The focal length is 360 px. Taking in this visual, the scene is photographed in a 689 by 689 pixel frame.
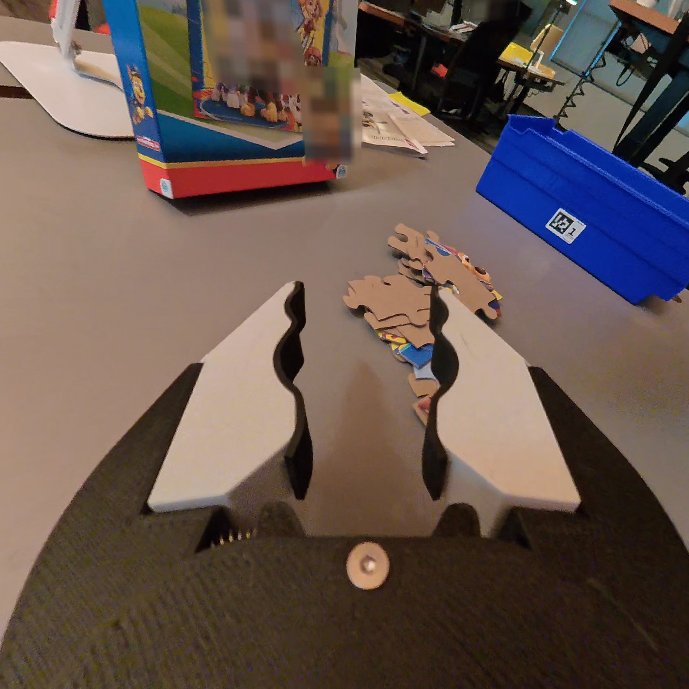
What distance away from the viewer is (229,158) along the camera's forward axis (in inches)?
10.54

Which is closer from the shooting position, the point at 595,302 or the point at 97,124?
the point at 97,124

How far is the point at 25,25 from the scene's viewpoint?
1.237 feet

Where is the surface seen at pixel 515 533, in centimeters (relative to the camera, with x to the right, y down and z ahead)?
(3.1, 3.3, 6.2)

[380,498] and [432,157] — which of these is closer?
[380,498]

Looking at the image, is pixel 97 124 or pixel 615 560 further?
pixel 97 124

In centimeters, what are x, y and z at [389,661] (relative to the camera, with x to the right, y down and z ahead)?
(0.6, 3.7, 4.4)

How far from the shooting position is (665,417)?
29.3cm

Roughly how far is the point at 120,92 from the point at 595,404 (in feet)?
1.68

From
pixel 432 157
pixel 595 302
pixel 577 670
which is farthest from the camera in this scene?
pixel 432 157

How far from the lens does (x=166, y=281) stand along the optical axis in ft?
0.74

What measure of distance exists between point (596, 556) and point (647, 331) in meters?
0.47

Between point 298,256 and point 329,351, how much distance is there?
9.3 centimetres

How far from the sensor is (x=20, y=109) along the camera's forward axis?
0.940 feet

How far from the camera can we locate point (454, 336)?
0.10 meters

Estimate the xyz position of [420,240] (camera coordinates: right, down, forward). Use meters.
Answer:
(0.074, -0.098, 0.321)

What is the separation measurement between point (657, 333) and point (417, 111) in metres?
0.58

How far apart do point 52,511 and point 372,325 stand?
176mm

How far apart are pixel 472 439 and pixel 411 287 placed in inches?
8.84

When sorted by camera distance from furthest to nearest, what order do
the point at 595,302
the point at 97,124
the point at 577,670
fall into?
the point at 595,302, the point at 97,124, the point at 577,670

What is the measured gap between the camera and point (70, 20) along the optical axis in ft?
0.94

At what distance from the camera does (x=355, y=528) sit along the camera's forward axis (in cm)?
16.9

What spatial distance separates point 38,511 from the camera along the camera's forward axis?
14.3 centimetres
